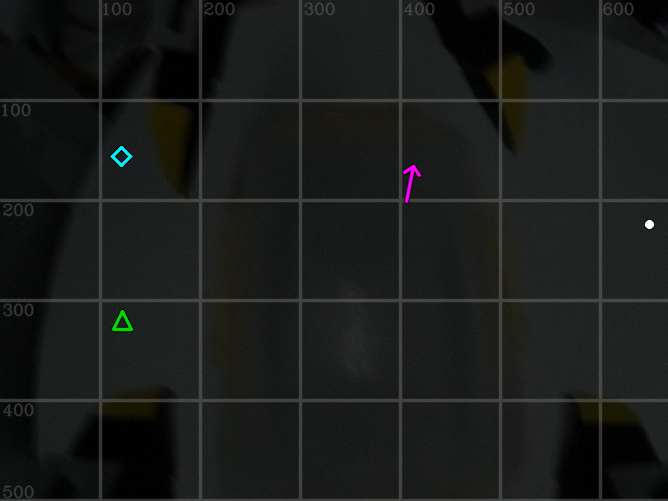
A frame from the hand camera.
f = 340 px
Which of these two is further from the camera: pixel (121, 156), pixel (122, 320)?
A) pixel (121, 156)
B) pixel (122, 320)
A)
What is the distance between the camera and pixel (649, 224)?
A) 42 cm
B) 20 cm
B)
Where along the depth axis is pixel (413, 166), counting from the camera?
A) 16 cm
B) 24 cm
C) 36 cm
B)
